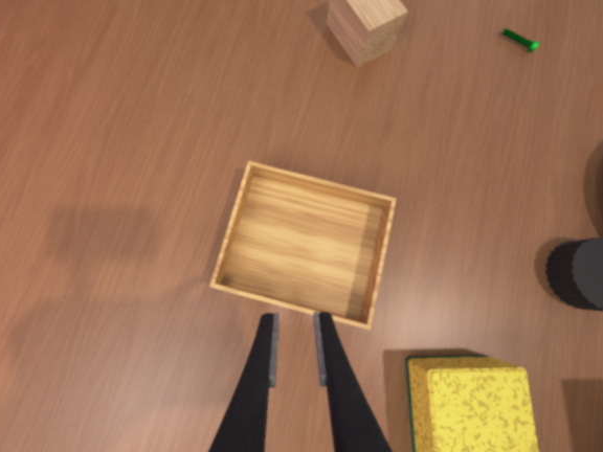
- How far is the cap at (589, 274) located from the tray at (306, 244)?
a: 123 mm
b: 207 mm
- b
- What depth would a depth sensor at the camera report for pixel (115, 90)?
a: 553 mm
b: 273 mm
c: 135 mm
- b
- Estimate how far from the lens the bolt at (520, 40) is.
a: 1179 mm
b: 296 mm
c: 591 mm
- b
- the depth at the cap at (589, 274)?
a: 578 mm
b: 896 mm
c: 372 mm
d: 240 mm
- d
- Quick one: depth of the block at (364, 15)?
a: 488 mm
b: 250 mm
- b
